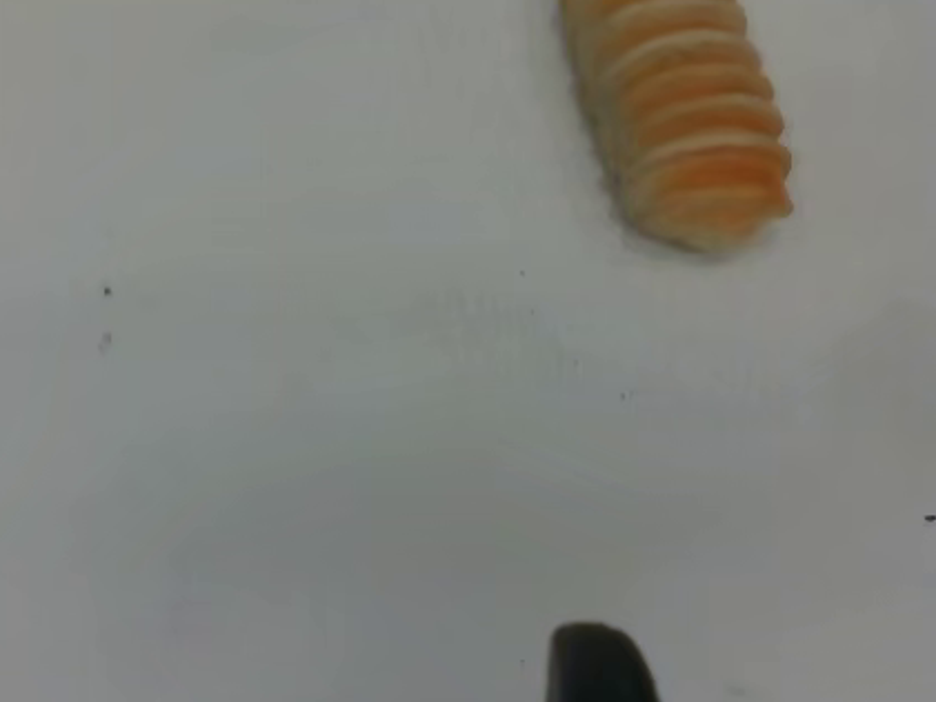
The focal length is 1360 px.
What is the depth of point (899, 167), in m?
0.52
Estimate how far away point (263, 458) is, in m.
0.47
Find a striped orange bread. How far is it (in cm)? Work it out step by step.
Pixel: (676, 94)
Opposite edges: (588, 113), (757, 51)
Span in the image = √((757 - 588)² + (113 - 51)²) = 180 px
Physical span ≈ 6.4 cm
Distance from the camera = focal length · physical span / span in the image = 1360 · 6.4 / 180 = 48.4 cm
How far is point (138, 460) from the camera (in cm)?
47.2
